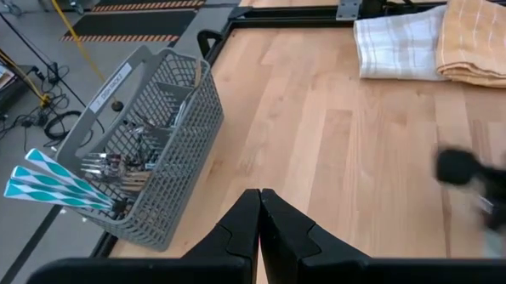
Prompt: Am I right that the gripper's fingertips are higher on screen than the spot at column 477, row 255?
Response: yes

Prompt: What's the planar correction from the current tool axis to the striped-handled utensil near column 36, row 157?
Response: left 23.0 cm, then down 4.9 cm

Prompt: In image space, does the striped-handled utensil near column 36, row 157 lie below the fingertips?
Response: no

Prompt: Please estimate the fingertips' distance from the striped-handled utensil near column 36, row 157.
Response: 29.9 cm

